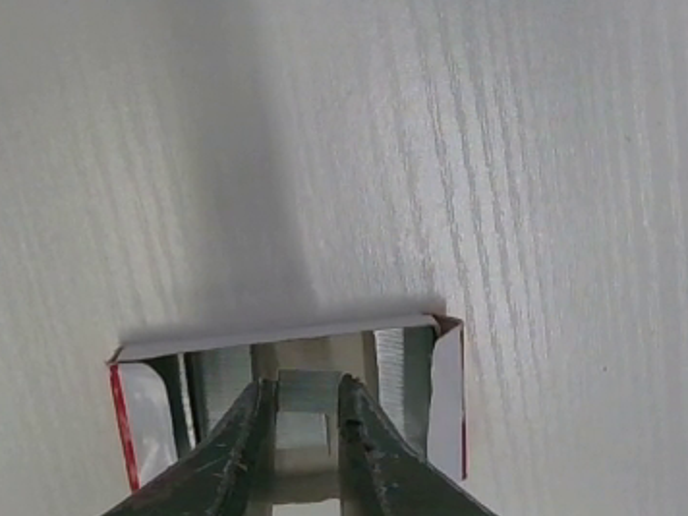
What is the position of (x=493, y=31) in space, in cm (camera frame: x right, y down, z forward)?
(2.9, -4.4, 15.0)

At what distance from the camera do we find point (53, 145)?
14.7 centimetres

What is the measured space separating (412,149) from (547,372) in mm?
59

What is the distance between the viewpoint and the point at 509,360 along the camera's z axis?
0.551 ft

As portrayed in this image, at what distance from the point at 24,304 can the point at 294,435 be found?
0.063m

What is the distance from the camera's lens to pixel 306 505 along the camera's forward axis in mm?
172

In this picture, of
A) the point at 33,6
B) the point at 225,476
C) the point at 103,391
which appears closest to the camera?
the point at 225,476

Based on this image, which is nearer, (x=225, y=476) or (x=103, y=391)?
(x=225, y=476)

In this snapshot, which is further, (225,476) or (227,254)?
(227,254)

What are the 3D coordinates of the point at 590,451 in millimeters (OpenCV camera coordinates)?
(58, 45, 176)

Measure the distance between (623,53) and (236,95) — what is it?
7.7cm

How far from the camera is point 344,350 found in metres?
0.160

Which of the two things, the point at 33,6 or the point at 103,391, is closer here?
the point at 33,6

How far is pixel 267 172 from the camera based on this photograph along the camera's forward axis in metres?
0.153

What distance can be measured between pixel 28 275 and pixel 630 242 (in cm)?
12.7

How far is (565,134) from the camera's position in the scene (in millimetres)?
156

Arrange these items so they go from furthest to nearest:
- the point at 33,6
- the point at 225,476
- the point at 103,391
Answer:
the point at 103,391 > the point at 33,6 > the point at 225,476

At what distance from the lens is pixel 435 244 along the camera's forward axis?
6.28 inches

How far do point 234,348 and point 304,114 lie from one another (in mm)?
49

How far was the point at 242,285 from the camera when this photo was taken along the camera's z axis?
0.158 m

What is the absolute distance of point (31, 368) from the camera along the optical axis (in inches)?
6.25

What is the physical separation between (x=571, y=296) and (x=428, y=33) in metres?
0.064

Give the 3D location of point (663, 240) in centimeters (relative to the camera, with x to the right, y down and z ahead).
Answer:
(6.9, -0.4, 16.4)
